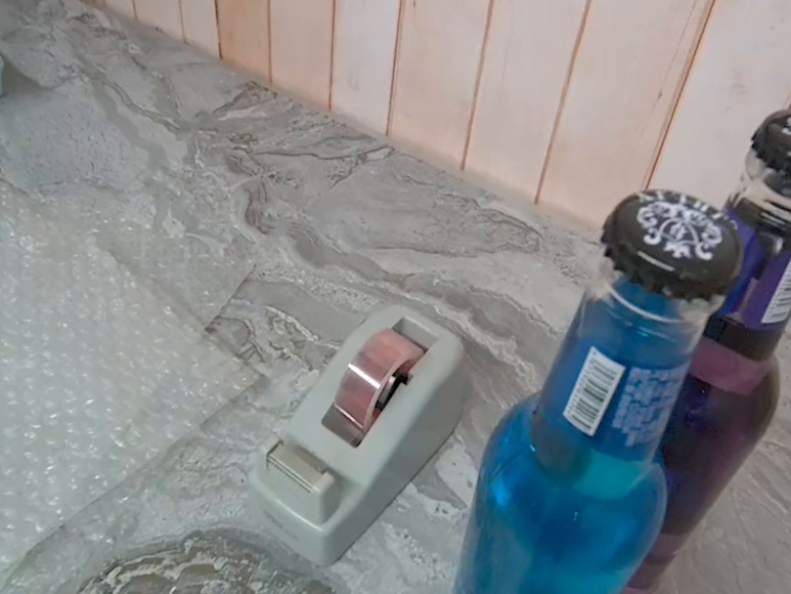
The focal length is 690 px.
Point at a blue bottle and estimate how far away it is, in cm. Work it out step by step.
Position in the image: (564, 521)
Opposite edges: (494, 429), (664, 481)
Apparent span = √((664 − 494)² + (481 − 429)²) = 178 px
True span ≈ 4.9 cm
Distance = focal length × true span / apparent span = 690 × 4.9 / 178 = 19.0 cm
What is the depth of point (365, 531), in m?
0.322
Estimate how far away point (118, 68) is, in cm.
61.1
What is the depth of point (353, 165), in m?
0.535
